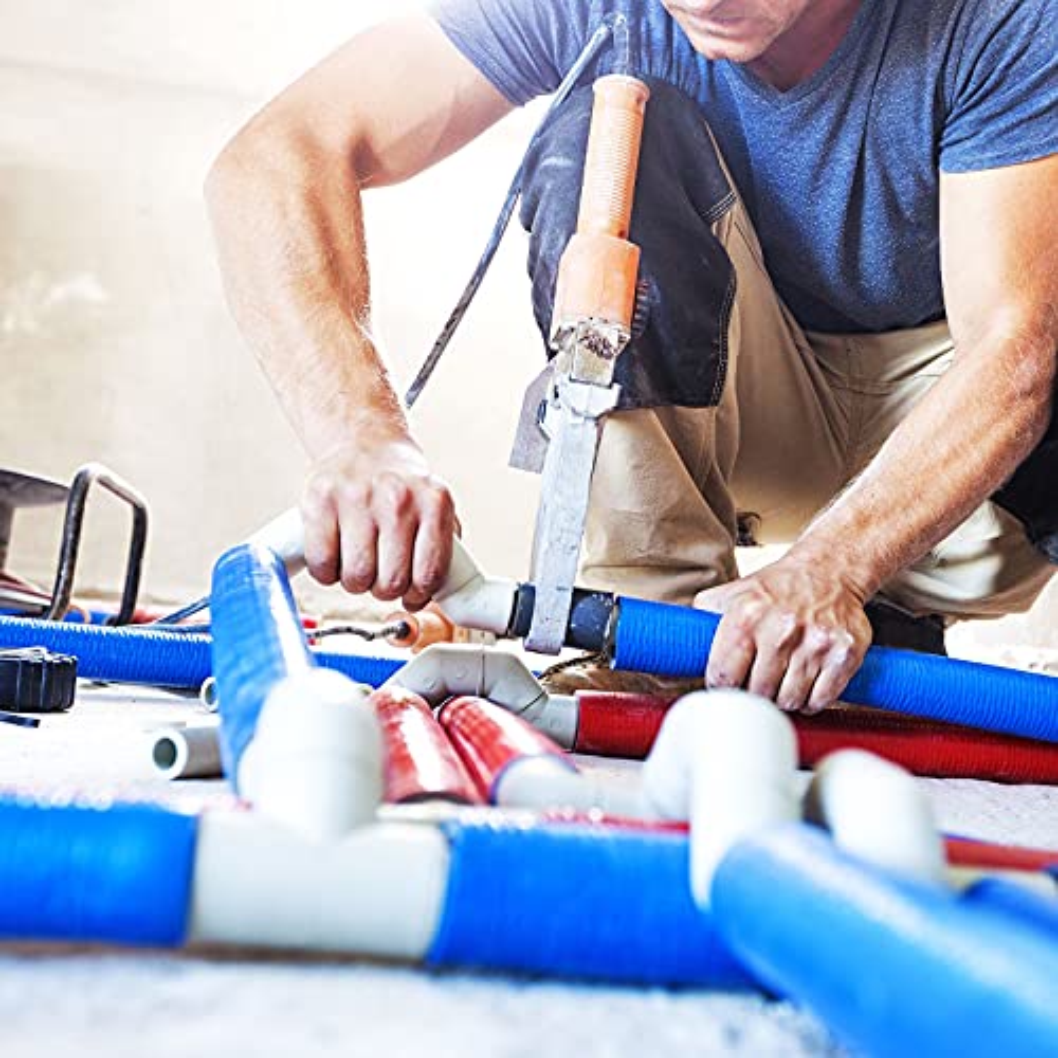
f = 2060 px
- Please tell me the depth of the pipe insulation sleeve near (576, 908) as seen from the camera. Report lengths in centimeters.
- 79 centimetres
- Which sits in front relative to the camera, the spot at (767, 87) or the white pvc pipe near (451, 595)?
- The white pvc pipe near (451, 595)
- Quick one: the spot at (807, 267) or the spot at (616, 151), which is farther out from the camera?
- The spot at (807, 267)
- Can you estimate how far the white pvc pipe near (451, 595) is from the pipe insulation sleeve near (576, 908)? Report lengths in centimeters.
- 53 centimetres
